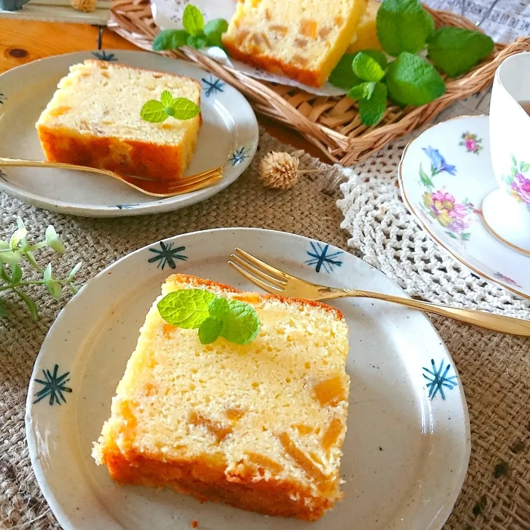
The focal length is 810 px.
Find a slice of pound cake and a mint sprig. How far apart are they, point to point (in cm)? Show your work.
Slice of pound cake: at (236, 409), depth ≈ 27.4 cm
Mint sprig: at (211, 315), depth ≈ 28.9 cm
Gap across the image ≈ 3.2 cm
Depth gap = 28.9 − 27.4 = 1.5 cm
Straight-line distance = √(gap across the image² + depth gap²) = √(3.2² + 1.5²) = 3.5 cm
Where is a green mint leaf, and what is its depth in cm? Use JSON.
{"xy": [458, 49], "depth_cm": 42.5}
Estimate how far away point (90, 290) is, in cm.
30.9
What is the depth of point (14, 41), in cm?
44.4
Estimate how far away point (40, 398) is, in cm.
28.0
